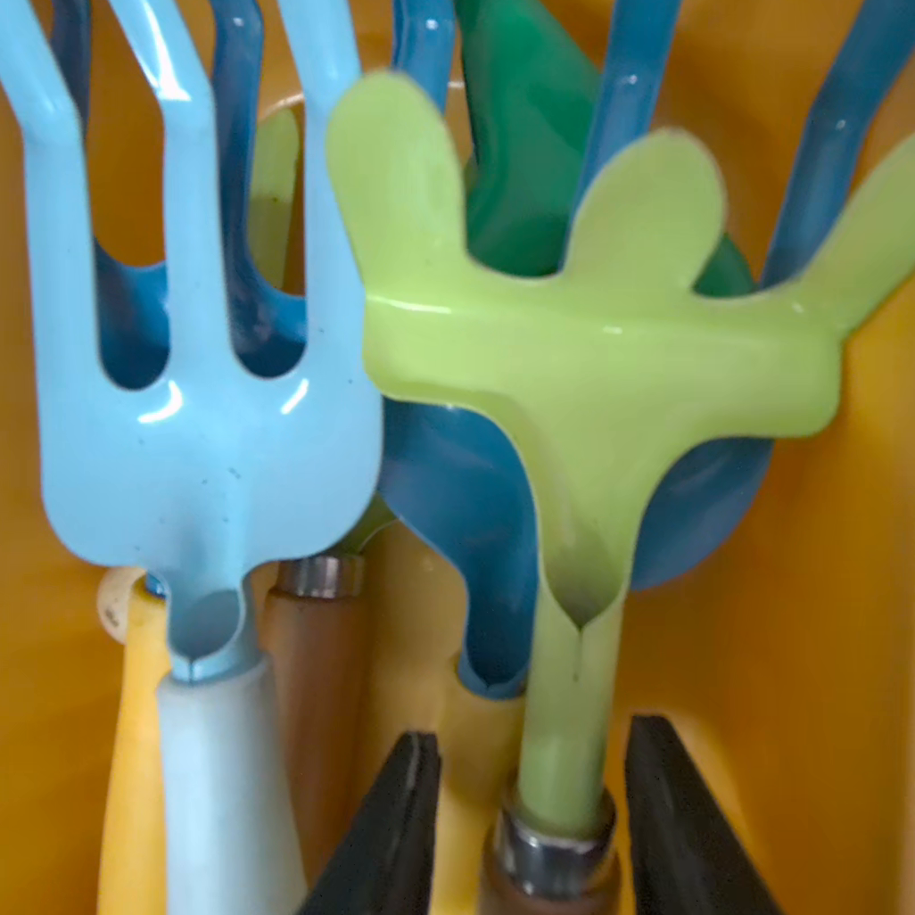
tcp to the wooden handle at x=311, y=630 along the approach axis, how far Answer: 3.3 centimeters.
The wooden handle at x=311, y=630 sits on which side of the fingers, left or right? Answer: Going by the photo, left.
